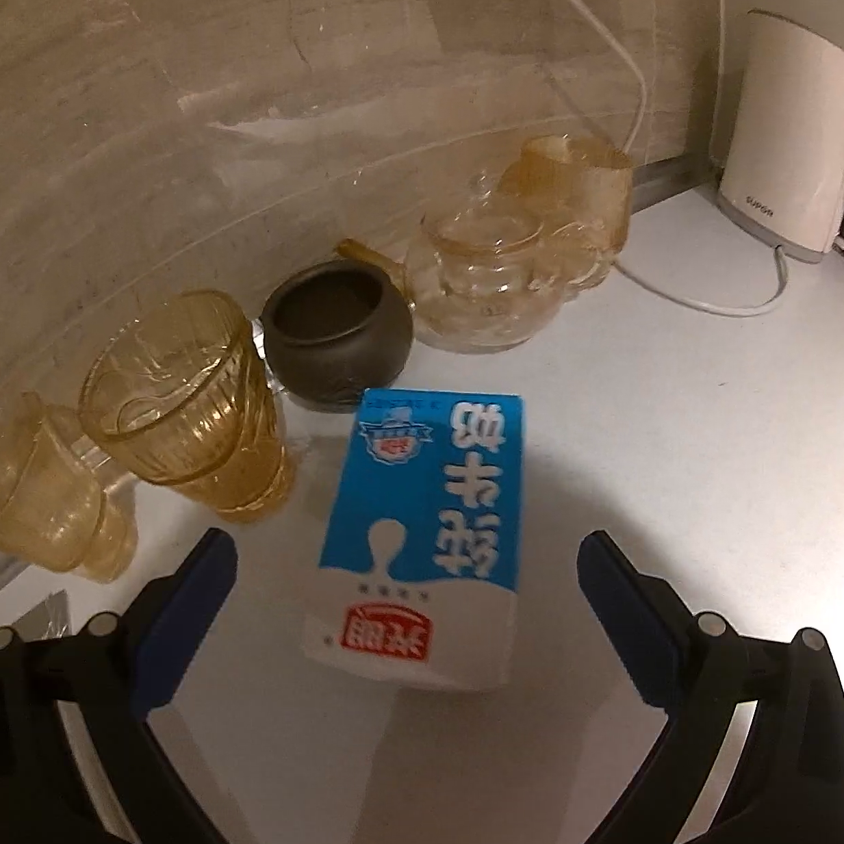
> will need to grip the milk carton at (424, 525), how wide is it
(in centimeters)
6.4 cm.
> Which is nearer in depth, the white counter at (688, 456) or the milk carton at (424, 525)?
The milk carton.
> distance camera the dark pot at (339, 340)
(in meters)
0.175 m.
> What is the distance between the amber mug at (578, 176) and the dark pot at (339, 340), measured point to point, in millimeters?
167 mm.
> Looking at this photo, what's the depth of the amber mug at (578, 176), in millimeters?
197 mm.
